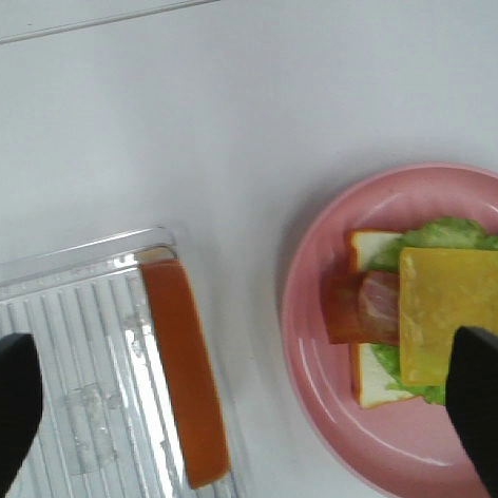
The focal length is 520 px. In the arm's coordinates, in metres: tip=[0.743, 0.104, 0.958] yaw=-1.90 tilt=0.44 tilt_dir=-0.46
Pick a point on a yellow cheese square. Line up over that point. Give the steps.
Yellow cheese square: pixel (453, 289)
Where the gripper would land: (214, 302)
Offset right in the image ≈ 0.143 m
Offset up in the image ≈ 0.013 m
Image right, in the arm's axes = (cos(yaw), sin(yaw)) = (cos(-1.90), sin(-1.90)) = (-0.323, -0.946)
Image up, in the arm's axes = (-sin(yaw), cos(yaw)) = (0.946, -0.323)
Move = offset right × image right + offset up × image up = 0.143 × (-0.323, -0.946) + 0.013 × (0.946, -0.323) = (-0.034, -0.139) m
Target = tip + move = (0.743, 0.104) + (-0.034, -0.139) = (0.709, -0.035) m
Distance to move = √((-0.034)² + (-0.139)²) = 0.143 m
Lined up to begin with (within 0.02 m)? 0.143 ≥ 0.02, so no
